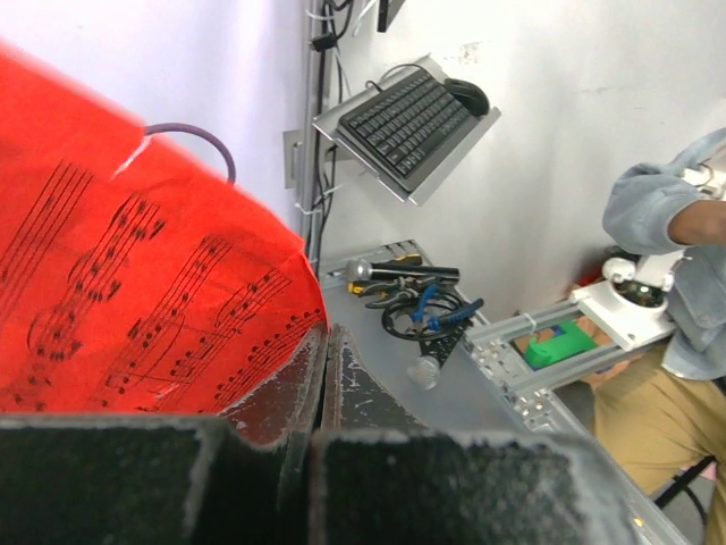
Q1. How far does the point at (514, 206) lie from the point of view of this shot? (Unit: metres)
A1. 1.521 metres

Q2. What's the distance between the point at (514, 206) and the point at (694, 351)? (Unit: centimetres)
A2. 73.4 centimetres

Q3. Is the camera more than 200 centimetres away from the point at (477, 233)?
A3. no

